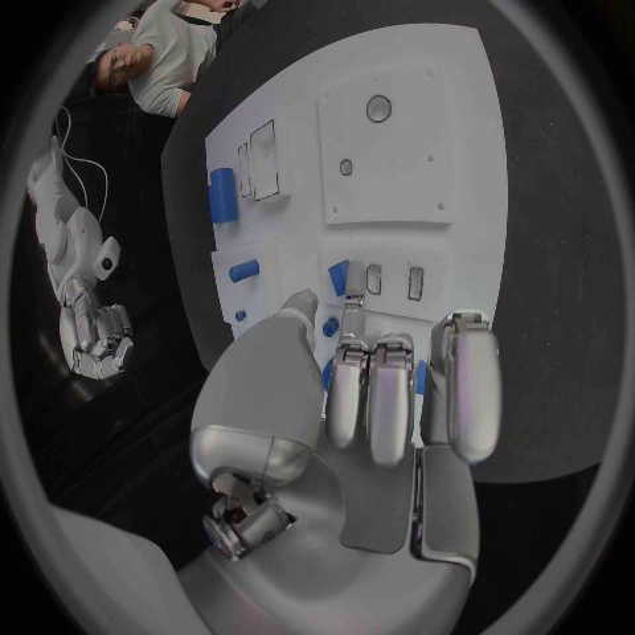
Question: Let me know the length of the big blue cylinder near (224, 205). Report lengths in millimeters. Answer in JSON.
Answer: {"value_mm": 59}

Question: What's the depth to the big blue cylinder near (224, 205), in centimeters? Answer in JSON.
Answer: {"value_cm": 20.0}

